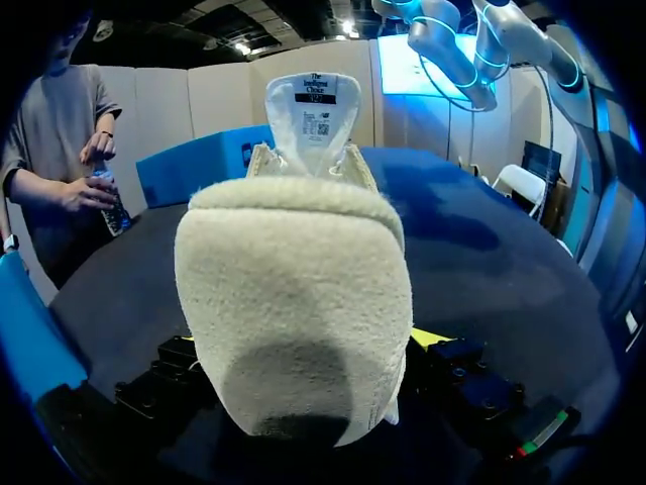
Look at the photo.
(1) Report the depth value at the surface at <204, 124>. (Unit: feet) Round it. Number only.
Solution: 6
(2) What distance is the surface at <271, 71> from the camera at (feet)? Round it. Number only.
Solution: 6
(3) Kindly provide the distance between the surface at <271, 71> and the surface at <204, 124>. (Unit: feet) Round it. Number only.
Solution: 3
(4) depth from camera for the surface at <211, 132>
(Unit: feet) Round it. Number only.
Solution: 7
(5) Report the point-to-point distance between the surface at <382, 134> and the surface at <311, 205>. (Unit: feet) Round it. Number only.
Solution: 8
